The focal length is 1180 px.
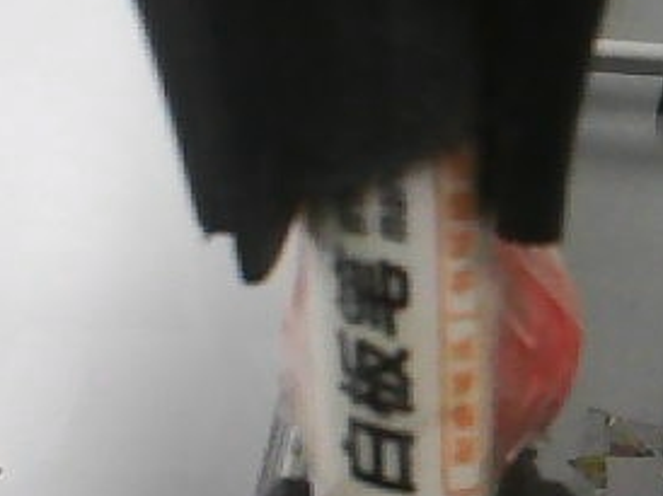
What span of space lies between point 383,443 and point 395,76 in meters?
0.031

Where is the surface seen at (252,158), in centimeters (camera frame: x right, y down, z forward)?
(-0.6, -0.7, 8.8)

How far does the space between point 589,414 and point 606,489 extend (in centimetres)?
7.0

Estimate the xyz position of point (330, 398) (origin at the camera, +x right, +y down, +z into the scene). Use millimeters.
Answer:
(0, 12, 97)

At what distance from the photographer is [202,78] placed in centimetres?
8.2

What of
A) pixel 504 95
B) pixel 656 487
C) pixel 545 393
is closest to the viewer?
pixel 504 95

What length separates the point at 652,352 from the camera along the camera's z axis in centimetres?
105.9

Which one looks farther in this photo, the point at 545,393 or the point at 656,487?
the point at 656,487

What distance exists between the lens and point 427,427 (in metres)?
0.095

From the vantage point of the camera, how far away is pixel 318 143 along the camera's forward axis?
87 millimetres

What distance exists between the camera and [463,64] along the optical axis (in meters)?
0.083

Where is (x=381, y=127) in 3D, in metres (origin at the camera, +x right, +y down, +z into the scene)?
(0.004, -0.009, 0.085)

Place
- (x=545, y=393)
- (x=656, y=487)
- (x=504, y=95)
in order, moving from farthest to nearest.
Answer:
(x=656, y=487)
(x=545, y=393)
(x=504, y=95)

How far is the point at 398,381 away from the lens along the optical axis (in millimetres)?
94

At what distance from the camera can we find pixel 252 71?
0.277ft

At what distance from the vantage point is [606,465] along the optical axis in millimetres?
1029

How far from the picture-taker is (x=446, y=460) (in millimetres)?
97
